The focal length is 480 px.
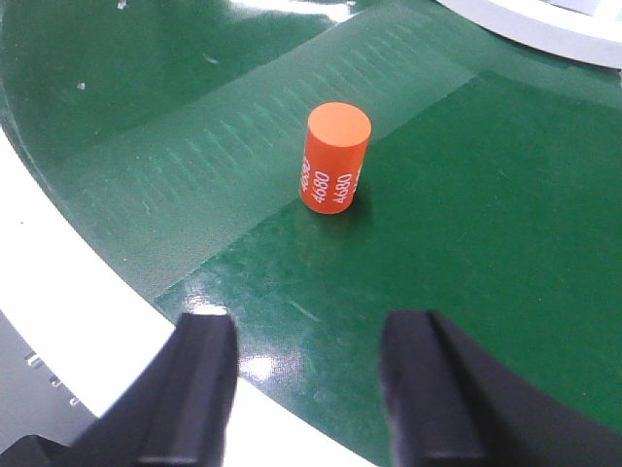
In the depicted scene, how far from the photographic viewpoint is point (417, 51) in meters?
0.521

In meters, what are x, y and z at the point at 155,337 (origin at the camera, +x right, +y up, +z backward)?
(-0.085, -0.066, -0.264)

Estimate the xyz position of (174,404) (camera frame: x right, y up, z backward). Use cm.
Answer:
(-2.2, -3.1, -7.9)

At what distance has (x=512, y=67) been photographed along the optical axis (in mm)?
518

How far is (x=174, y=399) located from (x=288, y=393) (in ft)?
0.738

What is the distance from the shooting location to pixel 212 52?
48.8 centimetres

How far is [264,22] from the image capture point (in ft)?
1.733

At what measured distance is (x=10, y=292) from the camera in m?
0.270

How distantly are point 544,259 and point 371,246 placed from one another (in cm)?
13.4

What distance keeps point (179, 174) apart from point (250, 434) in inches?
8.75

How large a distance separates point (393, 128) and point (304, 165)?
0.416 feet

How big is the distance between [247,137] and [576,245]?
28.3 centimetres

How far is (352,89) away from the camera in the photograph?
472mm

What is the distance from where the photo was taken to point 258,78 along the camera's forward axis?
1.544 feet

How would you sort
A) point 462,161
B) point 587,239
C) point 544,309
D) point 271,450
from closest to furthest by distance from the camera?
point 271,450 → point 544,309 → point 587,239 → point 462,161

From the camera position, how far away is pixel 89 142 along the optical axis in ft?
1.314

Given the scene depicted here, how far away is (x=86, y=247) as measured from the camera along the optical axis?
0.292 meters

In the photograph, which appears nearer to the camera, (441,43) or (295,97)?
(295,97)

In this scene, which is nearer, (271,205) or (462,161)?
(271,205)

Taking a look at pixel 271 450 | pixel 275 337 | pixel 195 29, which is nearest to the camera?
pixel 271 450

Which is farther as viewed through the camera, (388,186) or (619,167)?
(619,167)

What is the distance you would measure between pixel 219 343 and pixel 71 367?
193 mm

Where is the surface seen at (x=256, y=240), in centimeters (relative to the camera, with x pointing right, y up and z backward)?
(-4.1, -1.8, -35.7)
